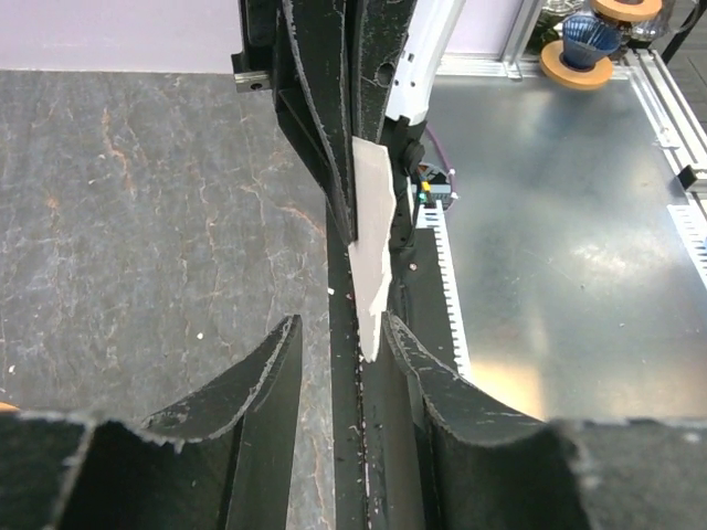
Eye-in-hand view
Q1. Can you tell me which is farther away, pixel (x=148, y=248) or pixel (x=643, y=493)? Tell me briefly.
A1. pixel (x=148, y=248)

Q2. In the actual world, pixel (x=660, y=345) is how far from pixel (x=355, y=373)? Tell me briefly.
A2. About 37.6 cm apart.

Q3. What's the distance from my viewpoint to pixel (x=333, y=255)? Tell me briefly.
A3. Looks like 62.1 cm.

Q4. How far off is pixel (x=643, y=493) from pixel (x=333, y=255)? Answer in a sentence.
A4. The distance is about 59.3 cm.

